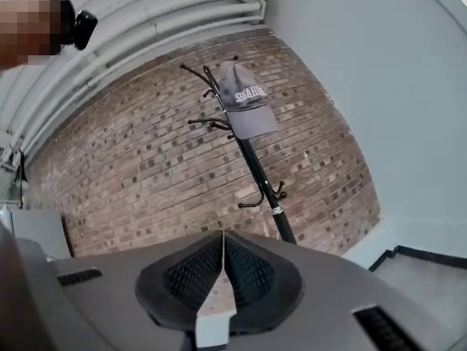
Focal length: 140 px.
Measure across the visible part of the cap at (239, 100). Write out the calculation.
True size: about 12.1 cm
Edges: (224, 106), (264, 91)
Size in the image = sqrt((264 - 224)^2 + (106 - 91)^2) = 43 px
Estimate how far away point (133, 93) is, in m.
1.023
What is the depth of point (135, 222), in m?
0.798
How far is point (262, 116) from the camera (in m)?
0.356
